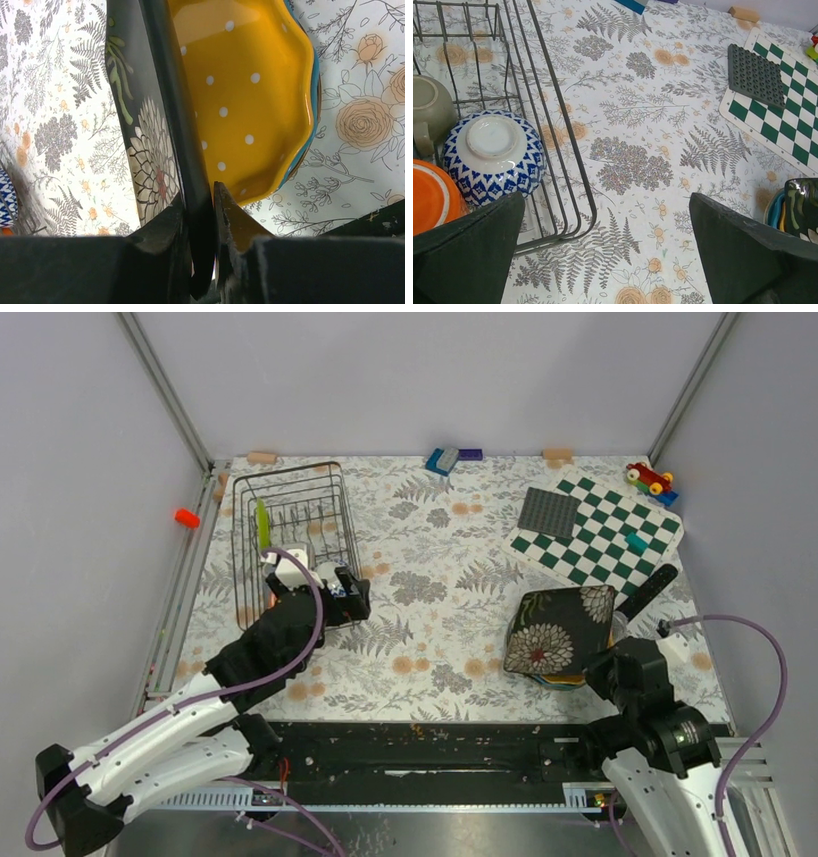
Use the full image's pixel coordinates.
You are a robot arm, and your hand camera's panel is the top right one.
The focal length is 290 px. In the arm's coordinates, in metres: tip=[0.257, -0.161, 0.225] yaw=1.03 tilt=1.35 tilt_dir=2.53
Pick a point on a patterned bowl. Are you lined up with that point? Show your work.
Patterned bowl: pixel (494, 156)
Going straight down, the gripper lands at: (546, 258)
Offset right in the picture ~ -0.069 m
Offset up in the picture ~ 0.080 m
Picture right, in the arm's axes = (cos(yaw), sin(yaw)) = (cos(1.03), sin(1.03)) = (0.515, 0.857)
Picture up, in the arm's axes = (-sin(yaw), cos(yaw)) = (-0.857, 0.515)
Move = offset right * picture right + offset up * picture up = -0.069 * (0.515, 0.857) + 0.080 * (-0.857, 0.515) = (-0.104, -0.018) m
Goal = tip + move = (0.257, -0.161) + (-0.104, -0.018) = (0.153, -0.179) m
Distance to move = sqrt((-0.104)**2 + (-0.018)**2) = 0.106 m
Lined up (within 0.02 m)? 0.106 >= 0.02, so no
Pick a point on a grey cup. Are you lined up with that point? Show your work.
Grey cup: pixel (418, 103)
Going straight down, the gripper lands at: (546, 258)
Offset right in the picture ~ -0.150 m
Offset up in the picture ~ 0.127 m
Picture right, in the arm's axes = (cos(yaw), sin(yaw)) = (cos(1.03), sin(1.03)) = (0.515, 0.857)
Picture up, in the arm's axes = (-sin(yaw), cos(yaw)) = (-0.857, 0.515)
Move = offset right * picture right + offset up * picture up = -0.150 * (0.515, 0.857) + 0.127 * (-0.857, 0.515) = (-0.186, -0.063) m
Goal = tip + move = (0.257, -0.161) + (-0.186, -0.063) = (0.071, -0.224) m
Distance to move = sqrt((-0.186)**2 + (-0.063)**2) = 0.196 m
Lined up (within 0.02 m)? 0.196 >= 0.02, so no
